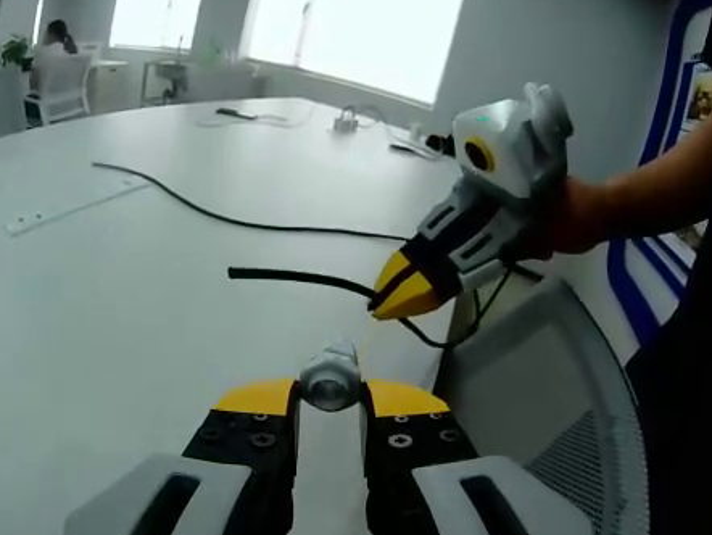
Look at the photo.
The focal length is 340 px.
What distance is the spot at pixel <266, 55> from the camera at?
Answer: Roughly 2.58 m from the viewpoint.
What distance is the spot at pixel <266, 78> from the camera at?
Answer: Roughly 2.60 m from the viewpoint.
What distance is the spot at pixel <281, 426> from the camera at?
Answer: Roughly 0.08 m from the viewpoint.
